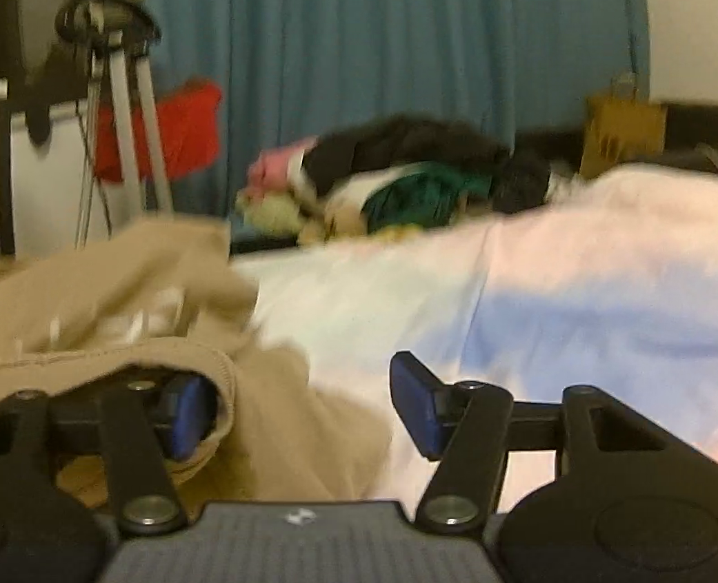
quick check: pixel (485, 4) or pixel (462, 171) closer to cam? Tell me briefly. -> Looking at pixel (485, 4) and pixel (462, 171), what sits nearer the lens is pixel (462, 171).
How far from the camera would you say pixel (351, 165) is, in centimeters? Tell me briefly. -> Pixel (351, 165) has a depth from the camera of 111.5 centimetres.
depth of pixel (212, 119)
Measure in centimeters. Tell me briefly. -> From where the picture was taken, pixel (212, 119) is about 105.0 centimetres away.
